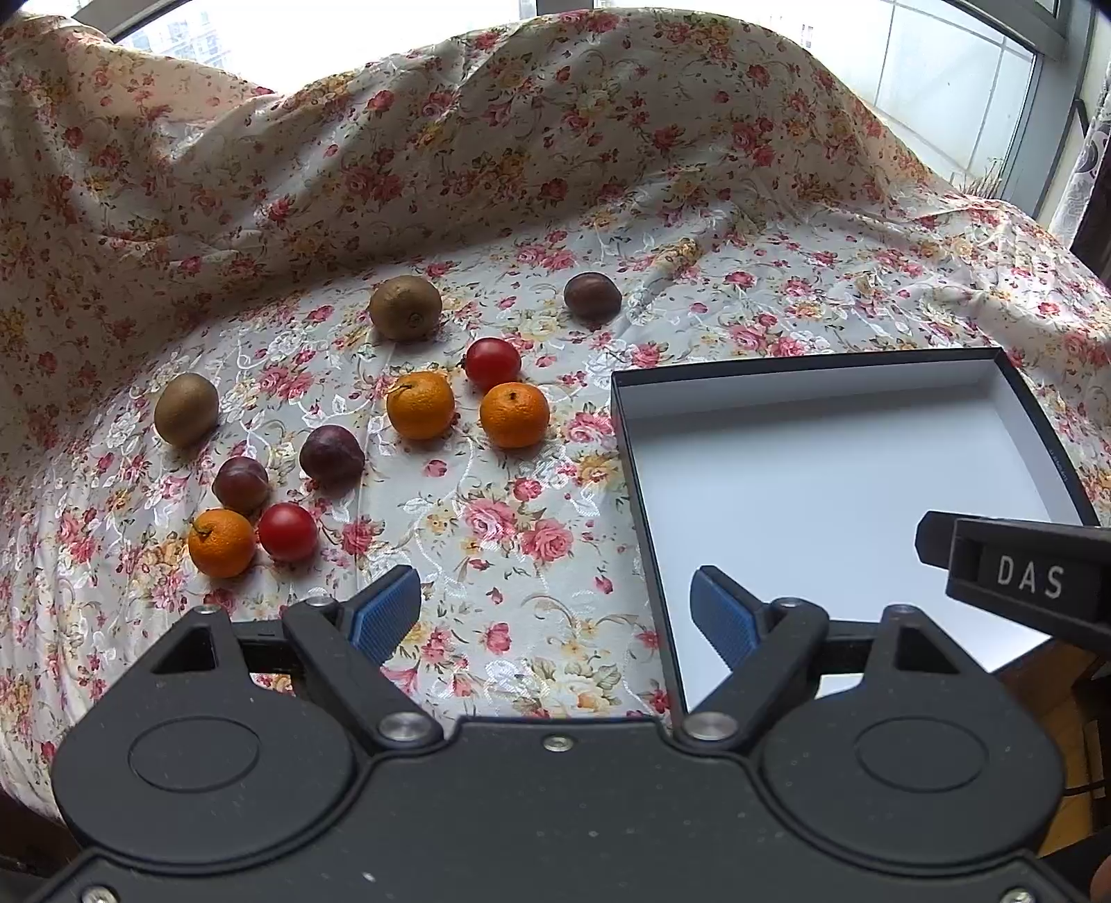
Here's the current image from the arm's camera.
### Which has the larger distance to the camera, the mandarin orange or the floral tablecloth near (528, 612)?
mandarin orange

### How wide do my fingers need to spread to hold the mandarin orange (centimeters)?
4.2

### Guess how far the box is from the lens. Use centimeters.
28.2

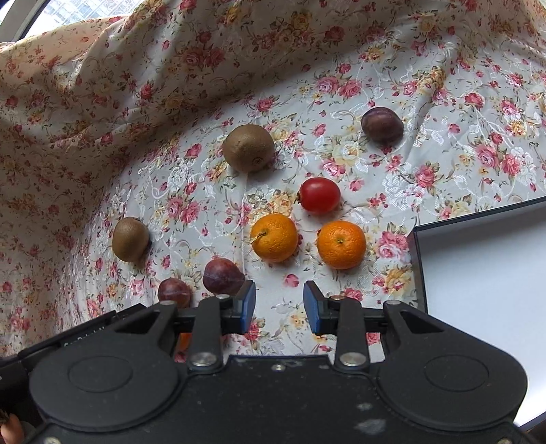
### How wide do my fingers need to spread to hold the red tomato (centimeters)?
3.8

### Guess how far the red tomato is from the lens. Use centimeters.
21.8

